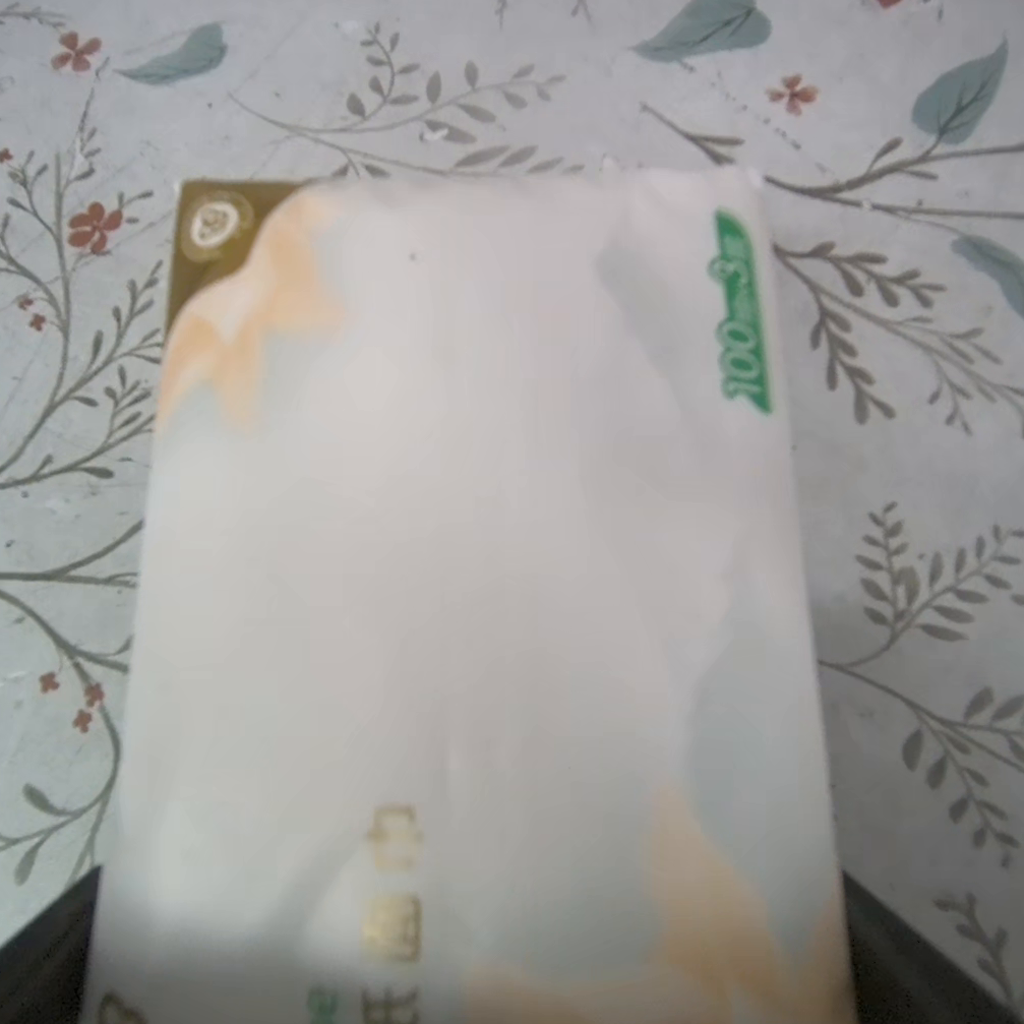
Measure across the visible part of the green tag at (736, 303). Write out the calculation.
Real size ≈ 2.5 cm
Edge pixels: (725, 212), (748, 399)
Apparent size = √((748 − 725)² + (399 − 212)²) = 188 px
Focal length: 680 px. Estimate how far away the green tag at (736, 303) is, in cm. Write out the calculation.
Distance from the camera = focal length × real size ÷ apparent size = 680 × 2.5 ÷ 188 = 9.0 cm
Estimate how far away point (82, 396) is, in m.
0.15
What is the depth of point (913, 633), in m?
0.14
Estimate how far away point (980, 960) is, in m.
0.12
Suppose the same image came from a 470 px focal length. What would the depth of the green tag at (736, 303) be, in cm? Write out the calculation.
Distance from the camera = focal length × real size ÷ apparent size = 470 × 2.5 ÷ 188 = 6.2 cm
